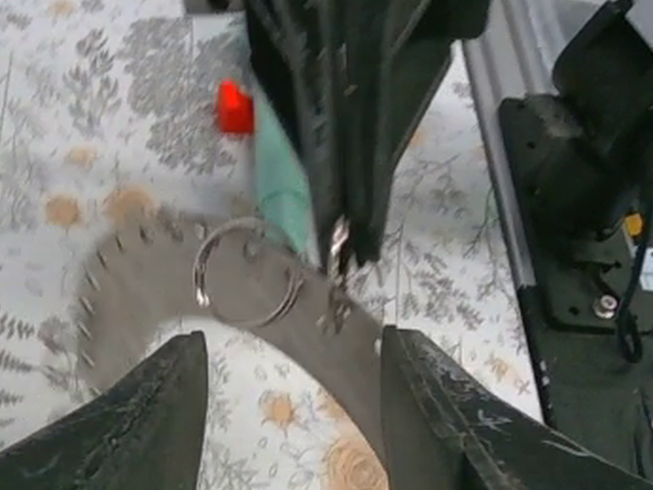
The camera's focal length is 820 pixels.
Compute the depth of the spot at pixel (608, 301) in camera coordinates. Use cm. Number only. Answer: 51.4
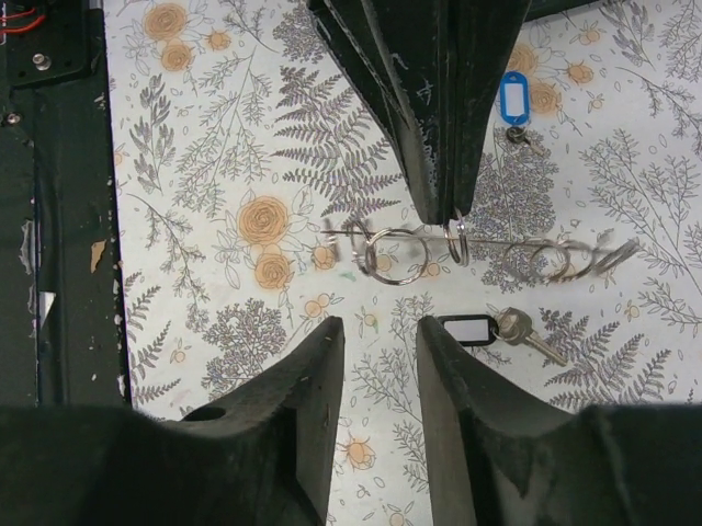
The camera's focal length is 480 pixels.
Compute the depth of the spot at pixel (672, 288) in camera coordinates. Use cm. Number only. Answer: 31.7
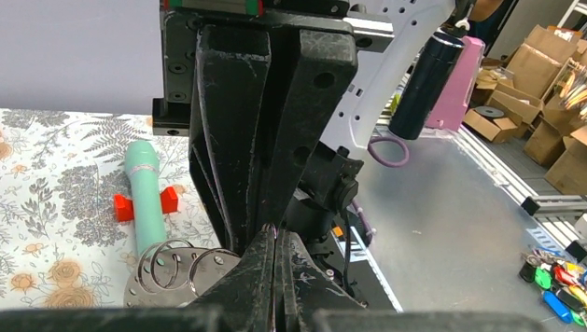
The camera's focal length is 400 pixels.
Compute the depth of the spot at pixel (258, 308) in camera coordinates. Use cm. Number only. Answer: 7.6
